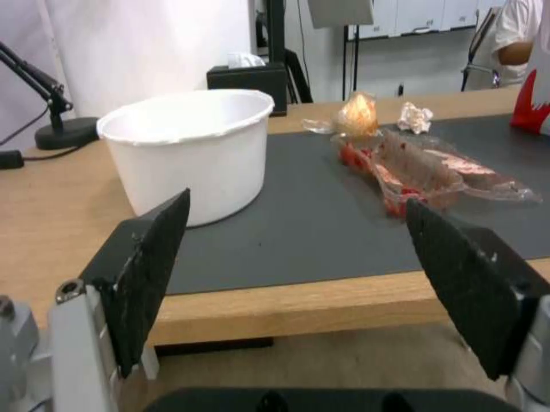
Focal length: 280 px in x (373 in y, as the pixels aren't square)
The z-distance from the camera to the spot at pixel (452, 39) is 2843 mm.
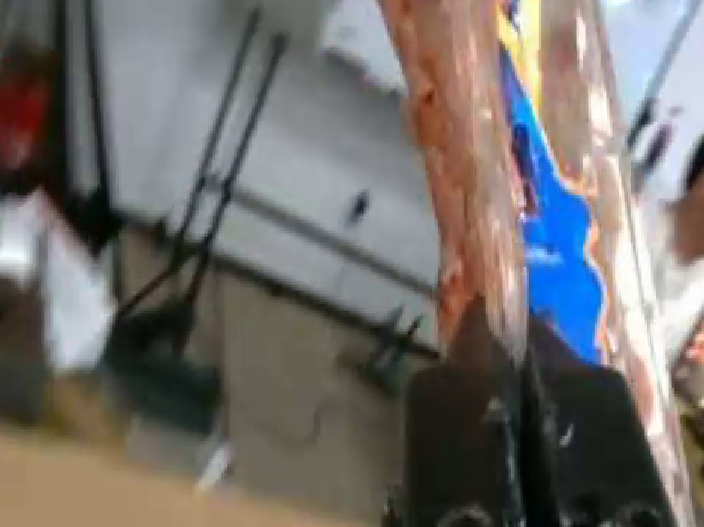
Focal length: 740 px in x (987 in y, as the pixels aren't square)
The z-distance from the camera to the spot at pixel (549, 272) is 152 mm.
